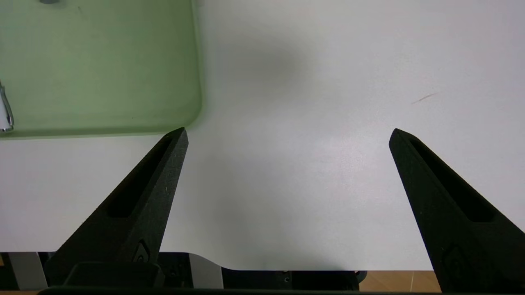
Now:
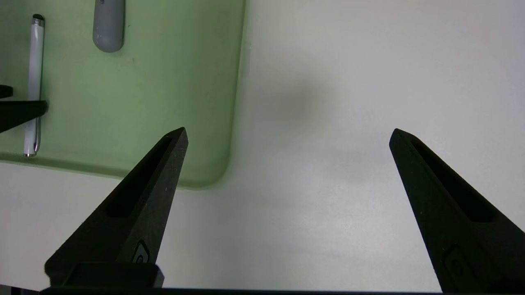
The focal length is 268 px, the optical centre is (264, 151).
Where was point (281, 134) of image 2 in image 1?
[251, 61]
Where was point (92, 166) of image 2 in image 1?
[72, 129]
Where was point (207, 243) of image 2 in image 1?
[200, 182]
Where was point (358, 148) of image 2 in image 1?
[331, 62]
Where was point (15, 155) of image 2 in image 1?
out of view
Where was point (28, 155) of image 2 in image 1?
[4, 129]
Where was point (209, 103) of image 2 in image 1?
[171, 42]
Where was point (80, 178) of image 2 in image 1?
[64, 144]
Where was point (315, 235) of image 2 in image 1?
[301, 156]
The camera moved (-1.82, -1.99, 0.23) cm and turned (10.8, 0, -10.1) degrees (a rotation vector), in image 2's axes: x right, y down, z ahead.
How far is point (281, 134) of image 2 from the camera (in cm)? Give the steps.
Match in image 1: (251, 61)
Lens distortion: small
Without the rotation = (251, 61) rotated by (-10.8, 0, 10.1) degrees = (263, 113)
Parallax in y = 113 − 134 = -21 px
Pixels from centre = 113 − 151 = -38 px
Depth = (focal length × move down − pixels from centre × move ahead) / parallax = (268 × (-1.99) − (-38) × 0.23) / (-21) = (-533.32 − (-8.74)) / (-21) = -524.58 / (-21) = 25.0 cm
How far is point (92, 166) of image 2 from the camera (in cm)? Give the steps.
Match in image 1: (72, 129)
Lens distortion: small
Without the rotation = (72, 129) rotated by (-10.8, 0, 10.1) degrees = (76, 146)
Parallax in y = 146 − 166 = -20 px
Pixels from centre = 146 − 151 = -5 px
Depth = (focal length × move down − pixels from centre × move ahead) / parallax = (268 × (-1.99) − (-5) × 0.23) / (-20) = (-533.32 − (-1.15)) / (-20) = -532.17 / (-20) = 26.6 cm
